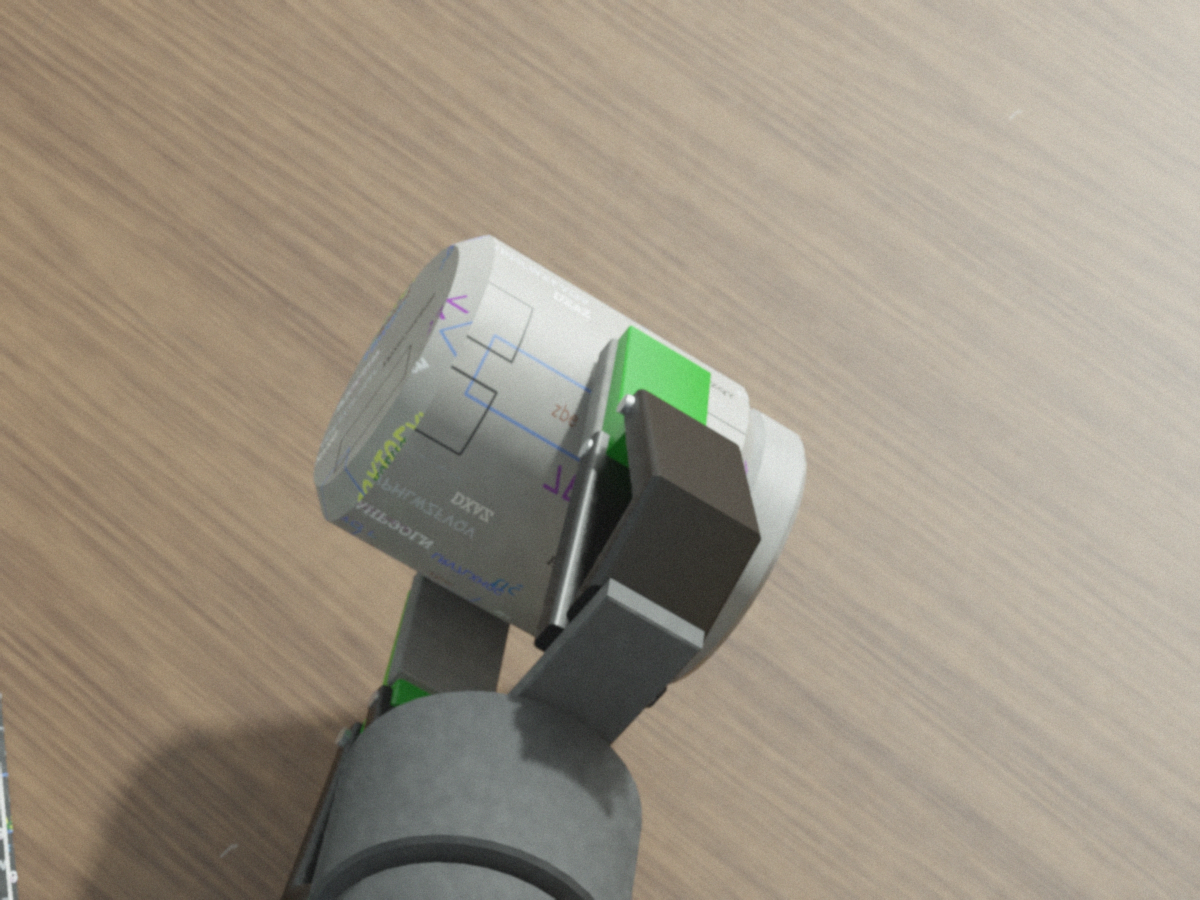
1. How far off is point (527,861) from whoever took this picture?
~0.563 m
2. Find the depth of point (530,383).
~0.664 m
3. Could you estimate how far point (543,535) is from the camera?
~0.670 m
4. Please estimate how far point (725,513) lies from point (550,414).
~0.087 m
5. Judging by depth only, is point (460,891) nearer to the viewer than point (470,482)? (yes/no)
yes
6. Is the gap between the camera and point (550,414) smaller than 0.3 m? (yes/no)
no
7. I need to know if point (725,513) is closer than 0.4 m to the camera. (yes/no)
no
